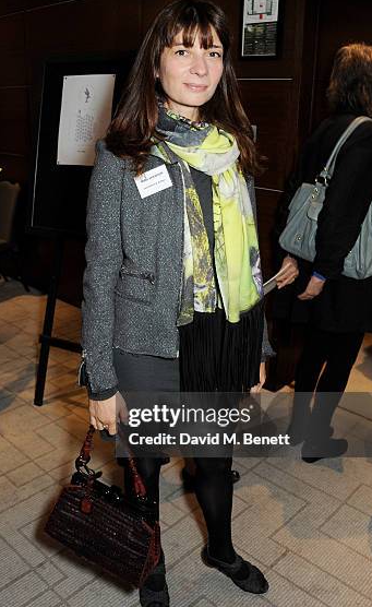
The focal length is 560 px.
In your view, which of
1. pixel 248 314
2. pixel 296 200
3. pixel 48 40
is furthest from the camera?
pixel 48 40

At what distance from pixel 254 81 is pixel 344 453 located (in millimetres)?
1852

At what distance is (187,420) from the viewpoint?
159 centimetres

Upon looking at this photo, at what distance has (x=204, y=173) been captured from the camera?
1.40 meters

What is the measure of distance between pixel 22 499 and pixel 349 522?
1.27 metres

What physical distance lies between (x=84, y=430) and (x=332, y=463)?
3.82 ft

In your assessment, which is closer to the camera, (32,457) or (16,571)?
(16,571)

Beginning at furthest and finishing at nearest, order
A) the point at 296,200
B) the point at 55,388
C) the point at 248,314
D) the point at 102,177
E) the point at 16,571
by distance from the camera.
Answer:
the point at 55,388 → the point at 296,200 → the point at 16,571 → the point at 248,314 → the point at 102,177

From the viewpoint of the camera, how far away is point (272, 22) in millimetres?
2643

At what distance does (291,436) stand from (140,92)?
70.0 inches

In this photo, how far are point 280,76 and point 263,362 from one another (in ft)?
5.32

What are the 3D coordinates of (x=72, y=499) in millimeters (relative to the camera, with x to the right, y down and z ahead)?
(-303, 523, 1486)

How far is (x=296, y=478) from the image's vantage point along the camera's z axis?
7.75ft

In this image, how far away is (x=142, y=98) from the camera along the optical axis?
53.1 inches

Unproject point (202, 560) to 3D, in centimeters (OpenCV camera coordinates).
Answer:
(6, 89, 192)

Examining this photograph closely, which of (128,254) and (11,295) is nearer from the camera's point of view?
(128,254)

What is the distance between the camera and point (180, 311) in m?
1.42

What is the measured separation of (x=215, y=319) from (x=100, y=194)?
445mm

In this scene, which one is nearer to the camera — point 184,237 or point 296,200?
point 184,237

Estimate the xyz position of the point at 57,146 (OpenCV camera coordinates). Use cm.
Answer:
(-61, -74, 265)

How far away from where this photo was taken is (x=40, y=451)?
2.51m

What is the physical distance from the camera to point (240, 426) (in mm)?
2707

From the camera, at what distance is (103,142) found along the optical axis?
135 cm
